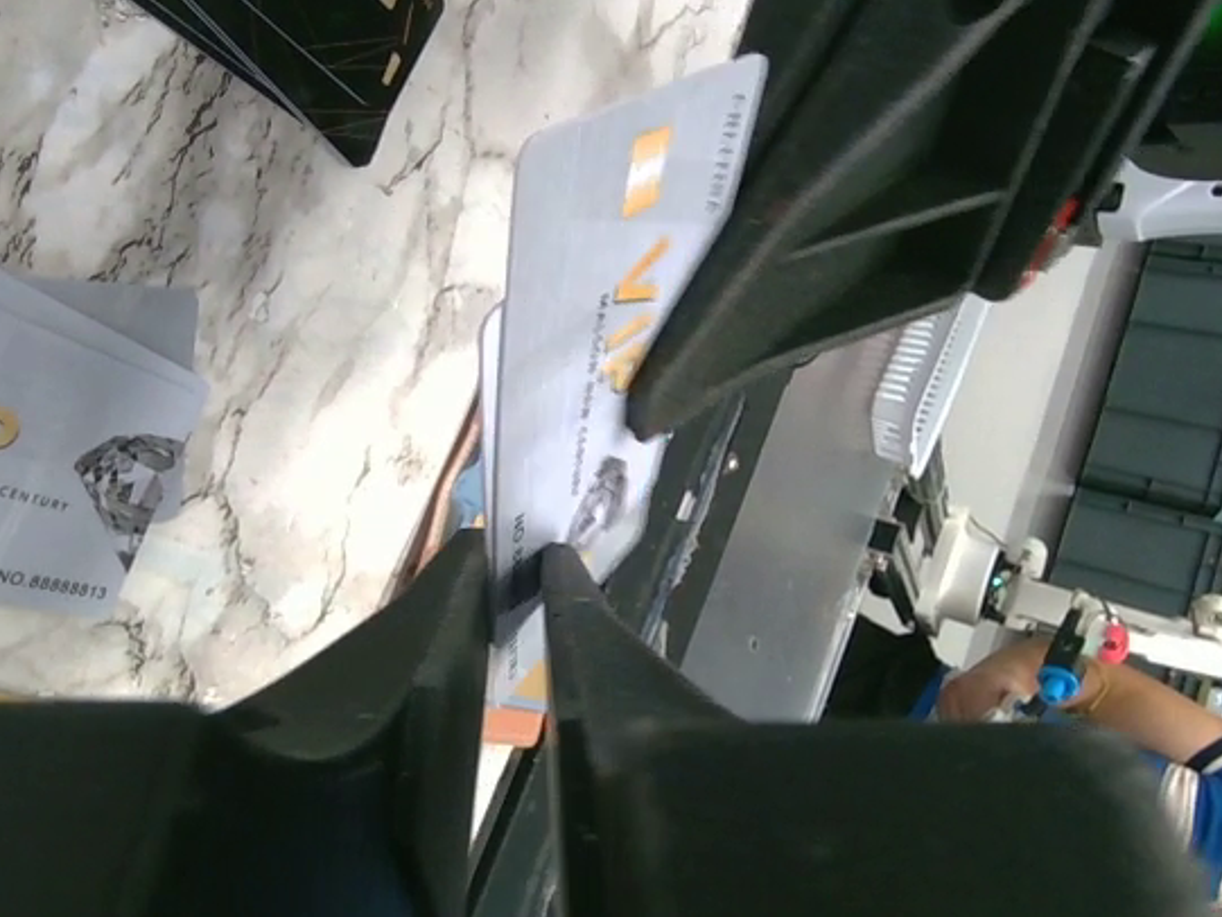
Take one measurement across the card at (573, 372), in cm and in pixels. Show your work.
Actual size ≈ 8.6 cm
Edge pixels: (500, 641), (650, 92)
Size in pixels = √((650 - 500)² + (641 - 92)²) = 569 px
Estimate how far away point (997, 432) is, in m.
2.318
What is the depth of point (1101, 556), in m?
2.084
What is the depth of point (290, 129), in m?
0.207
